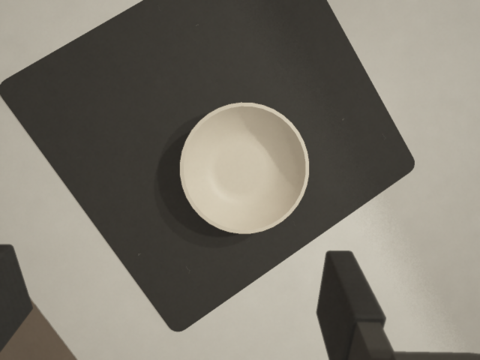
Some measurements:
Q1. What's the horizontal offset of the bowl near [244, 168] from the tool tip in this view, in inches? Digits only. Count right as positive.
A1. 0.9

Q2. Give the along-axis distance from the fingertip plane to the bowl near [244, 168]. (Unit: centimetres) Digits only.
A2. 20.1

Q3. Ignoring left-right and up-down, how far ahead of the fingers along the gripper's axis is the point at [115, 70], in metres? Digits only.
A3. 0.219

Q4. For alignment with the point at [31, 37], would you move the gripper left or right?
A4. left

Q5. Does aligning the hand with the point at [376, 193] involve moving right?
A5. yep

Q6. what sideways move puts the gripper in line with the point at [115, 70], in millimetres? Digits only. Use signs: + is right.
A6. -87

